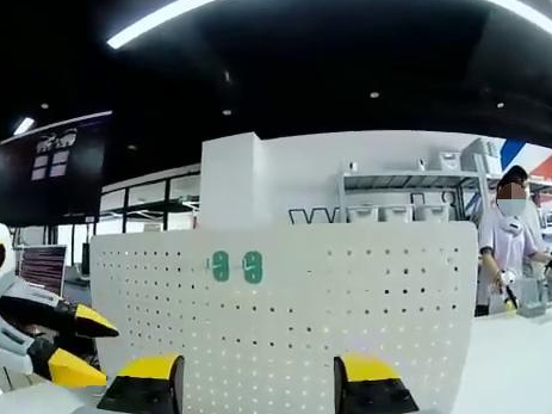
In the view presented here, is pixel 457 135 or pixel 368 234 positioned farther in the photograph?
pixel 457 135

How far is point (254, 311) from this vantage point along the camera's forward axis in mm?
329

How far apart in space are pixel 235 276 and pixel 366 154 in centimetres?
280.9

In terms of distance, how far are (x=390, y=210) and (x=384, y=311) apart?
202.4cm

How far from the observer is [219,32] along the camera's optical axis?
1.82m

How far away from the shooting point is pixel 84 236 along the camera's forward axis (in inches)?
165.37

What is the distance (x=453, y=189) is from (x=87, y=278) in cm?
444.6

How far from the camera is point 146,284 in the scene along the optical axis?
1.262ft

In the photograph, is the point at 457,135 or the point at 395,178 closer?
the point at 395,178

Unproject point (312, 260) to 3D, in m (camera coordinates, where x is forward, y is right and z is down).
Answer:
(0.322, 0.049, 0.069)

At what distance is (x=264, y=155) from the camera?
313.9 cm

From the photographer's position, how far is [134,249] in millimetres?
403

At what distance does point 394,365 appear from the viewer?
0.27m

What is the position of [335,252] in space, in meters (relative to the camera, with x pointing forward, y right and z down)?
(0.317, 0.078, 0.057)

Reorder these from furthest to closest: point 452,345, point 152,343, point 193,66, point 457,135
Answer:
point 457,135 → point 193,66 → point 152,343 → point 452,345

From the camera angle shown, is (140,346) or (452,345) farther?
(140,346)

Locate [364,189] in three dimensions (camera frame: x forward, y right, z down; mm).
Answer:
(2689, 978, -215)

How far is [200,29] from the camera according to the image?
174.3 centimetres

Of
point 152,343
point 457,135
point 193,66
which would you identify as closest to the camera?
point 152,343

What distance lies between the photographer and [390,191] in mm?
2695

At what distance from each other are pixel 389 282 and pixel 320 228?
116 mm

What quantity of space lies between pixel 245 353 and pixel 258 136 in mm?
3117

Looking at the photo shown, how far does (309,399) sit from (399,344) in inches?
5.98
